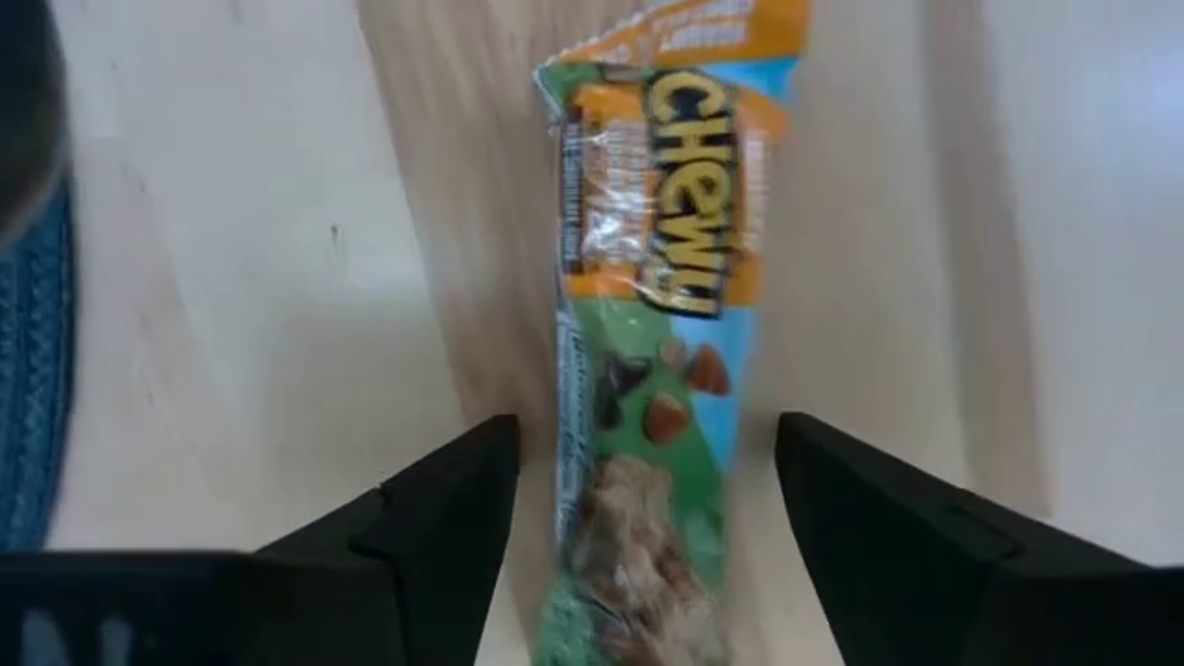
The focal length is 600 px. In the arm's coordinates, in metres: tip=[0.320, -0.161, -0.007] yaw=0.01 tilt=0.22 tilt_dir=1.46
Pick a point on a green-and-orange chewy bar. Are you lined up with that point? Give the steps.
Green-and-orange chewy bar: at (646, 352)
Going straight down, the gripper lands at: (651, 443)
Offset right in the picture ≈ -0.004 m
Offset up in the picture ≈ 0.019 m
Picture right, in the arm's axes = (cos(yaw), sin(yaw)) = (cos(0.01), sin(0.01)) = (1.000, 0.010)
Picture up, in the arm's axes = (-sin(yaw), cos(yaw)) = (-0.010, 1.000)
Move = offset right * picture right + offset up * picture up = -0.004 * (1.000, 0.010) + 0.019 * (-0.010, 1.000) = (-0.004, 0.019) m
Target = tip + move = (0.320, -0.161) + (-0.004, 0.019) = (0.316, -0.142) m
Distance to move = sqrt((-0.004)^2 + 0.019^2) = 0.019 m
Lined up (within 0.02 m)? 0.019 < 0.02, so yes
